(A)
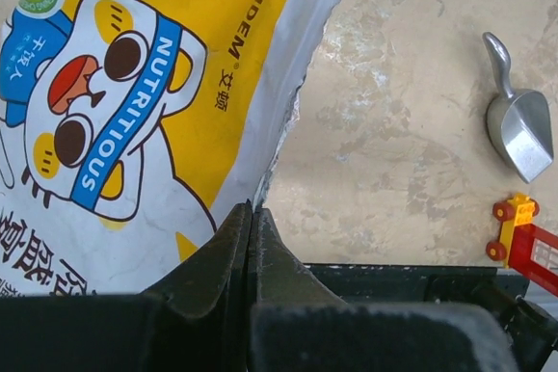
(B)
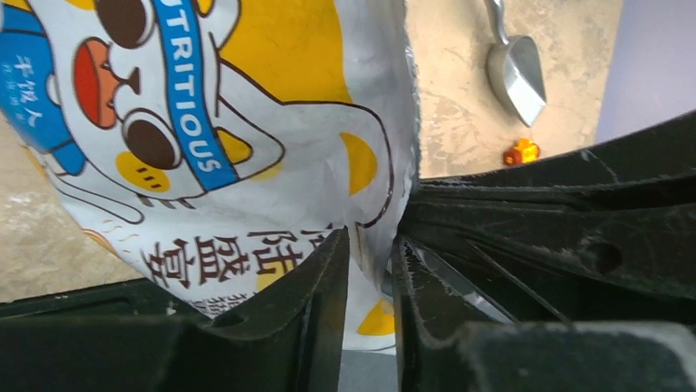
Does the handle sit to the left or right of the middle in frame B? Right.
